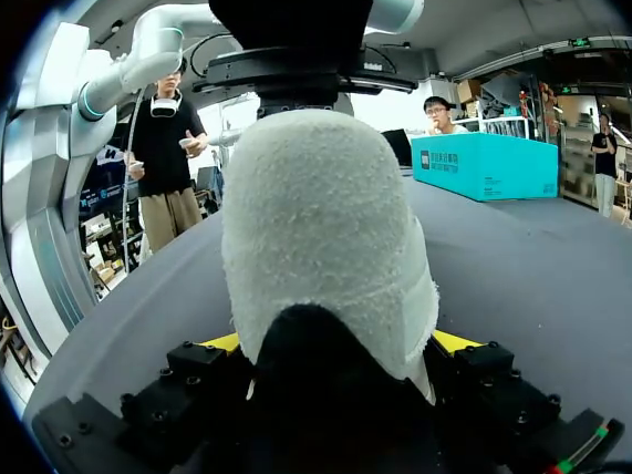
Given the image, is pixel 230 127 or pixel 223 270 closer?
pixel 223 270

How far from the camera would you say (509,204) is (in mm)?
333

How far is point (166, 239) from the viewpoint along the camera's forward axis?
1.039 metres

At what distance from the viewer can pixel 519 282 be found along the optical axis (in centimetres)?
13.6

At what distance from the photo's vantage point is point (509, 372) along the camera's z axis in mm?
47

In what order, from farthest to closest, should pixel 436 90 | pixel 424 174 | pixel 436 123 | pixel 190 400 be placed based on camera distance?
1. pixel 436 90
2. pixel 436 123
3. pixel 424 174
4. pixel 190 400

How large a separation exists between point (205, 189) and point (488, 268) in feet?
8.095

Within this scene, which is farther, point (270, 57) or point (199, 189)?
point (199, 189)

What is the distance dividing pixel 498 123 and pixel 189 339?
4200mm

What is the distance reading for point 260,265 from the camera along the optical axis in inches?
2.30

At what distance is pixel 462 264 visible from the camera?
18.6 centimetres

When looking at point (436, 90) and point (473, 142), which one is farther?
point (436, 90)

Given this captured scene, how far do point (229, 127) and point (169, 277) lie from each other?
6.185ft

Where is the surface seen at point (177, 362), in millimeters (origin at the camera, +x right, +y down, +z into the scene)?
(-48, 41, 60)

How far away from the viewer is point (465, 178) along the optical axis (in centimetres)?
40.8

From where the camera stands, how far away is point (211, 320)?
0.169 metres

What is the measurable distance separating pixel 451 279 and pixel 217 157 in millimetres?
2221

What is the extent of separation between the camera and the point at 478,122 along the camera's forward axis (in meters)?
3.126

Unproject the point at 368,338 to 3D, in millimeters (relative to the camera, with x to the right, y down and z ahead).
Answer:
(13, 27, 56)

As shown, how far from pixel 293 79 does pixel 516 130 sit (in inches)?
149.51

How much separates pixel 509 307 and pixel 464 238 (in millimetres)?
133

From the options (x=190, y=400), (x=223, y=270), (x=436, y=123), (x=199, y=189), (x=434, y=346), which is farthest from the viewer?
(x=199, y=189)

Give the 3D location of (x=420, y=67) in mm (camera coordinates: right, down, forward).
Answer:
(2114, -3776, 3699)
